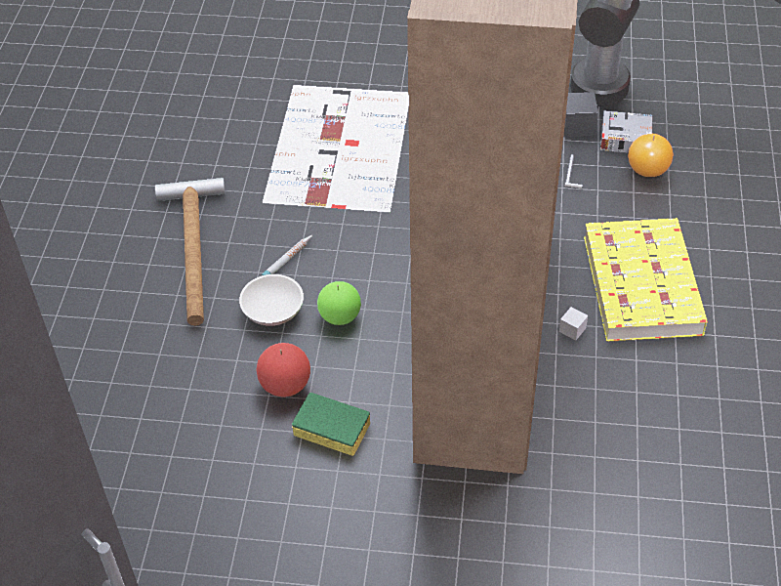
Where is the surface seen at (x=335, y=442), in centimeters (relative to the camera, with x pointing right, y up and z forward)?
(-7.5, -20.5, 173.0)

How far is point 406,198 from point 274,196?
0.216m

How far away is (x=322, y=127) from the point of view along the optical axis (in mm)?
2181

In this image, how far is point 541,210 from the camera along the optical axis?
4.373 feet

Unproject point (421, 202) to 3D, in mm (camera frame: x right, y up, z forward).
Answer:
(33, 96, 1348)

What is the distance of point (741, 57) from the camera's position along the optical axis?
7.490 feet

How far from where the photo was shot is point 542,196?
1318 mm

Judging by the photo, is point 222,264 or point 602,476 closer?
point 602,476

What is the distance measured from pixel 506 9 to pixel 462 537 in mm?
754

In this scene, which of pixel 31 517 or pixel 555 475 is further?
pixel 555 475

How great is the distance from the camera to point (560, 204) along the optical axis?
204.8cm

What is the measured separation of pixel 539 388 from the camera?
5.932ft

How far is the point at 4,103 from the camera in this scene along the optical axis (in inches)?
88.25

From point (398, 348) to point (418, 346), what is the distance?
32.8cm

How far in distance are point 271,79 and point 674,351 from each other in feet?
2.915

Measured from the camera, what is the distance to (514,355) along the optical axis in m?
1.524

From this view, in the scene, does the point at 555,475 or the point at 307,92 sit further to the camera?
the point at 307,92
